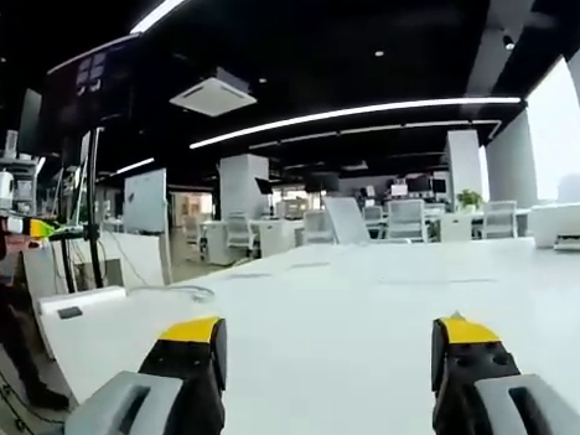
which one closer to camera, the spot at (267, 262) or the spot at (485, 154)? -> the spot at (267, 262)
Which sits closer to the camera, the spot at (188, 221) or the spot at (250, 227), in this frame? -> the spot at (250, 227)
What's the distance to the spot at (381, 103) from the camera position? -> approximately 376 centimeters
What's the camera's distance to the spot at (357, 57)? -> approximately 274 centimeters
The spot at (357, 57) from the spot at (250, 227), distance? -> approximately 294 centimeters
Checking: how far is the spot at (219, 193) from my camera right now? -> approximately 547 centimeters
